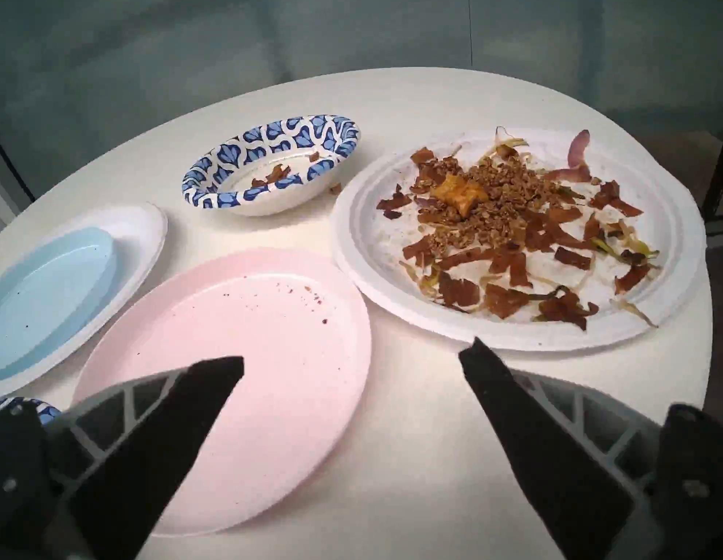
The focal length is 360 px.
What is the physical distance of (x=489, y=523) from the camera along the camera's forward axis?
0.13m

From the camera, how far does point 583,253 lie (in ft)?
0.73

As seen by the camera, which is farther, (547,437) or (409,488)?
(409,488)

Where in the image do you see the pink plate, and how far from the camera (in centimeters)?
(288, 386), 19.4 centimeters

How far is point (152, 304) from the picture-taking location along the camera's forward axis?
0.24 m

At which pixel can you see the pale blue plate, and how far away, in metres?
(40,287), 0.310 metres

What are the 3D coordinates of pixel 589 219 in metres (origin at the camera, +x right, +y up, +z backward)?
(0.163, 0.043, -0.241)

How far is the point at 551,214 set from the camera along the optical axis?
252 millimetres

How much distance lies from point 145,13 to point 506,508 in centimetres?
101.8

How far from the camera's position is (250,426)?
181 mm

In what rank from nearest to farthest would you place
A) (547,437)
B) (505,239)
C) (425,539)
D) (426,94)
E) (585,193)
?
(547,437) < (425,539) < (505,239) < (585,193) < (426,94)

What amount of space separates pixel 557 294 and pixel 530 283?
0.02 meters

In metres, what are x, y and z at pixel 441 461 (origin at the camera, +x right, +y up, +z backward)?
(0.036, -0.081, -0.155)

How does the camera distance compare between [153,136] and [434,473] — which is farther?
[153,136]

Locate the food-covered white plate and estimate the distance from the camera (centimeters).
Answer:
[520, 237], 24.1 centimeters

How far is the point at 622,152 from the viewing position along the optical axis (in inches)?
10.51

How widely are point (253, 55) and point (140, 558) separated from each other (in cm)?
89.5

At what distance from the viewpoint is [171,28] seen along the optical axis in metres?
0.69

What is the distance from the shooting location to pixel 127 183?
480 millimetres

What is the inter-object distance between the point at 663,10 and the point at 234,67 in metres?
1.04
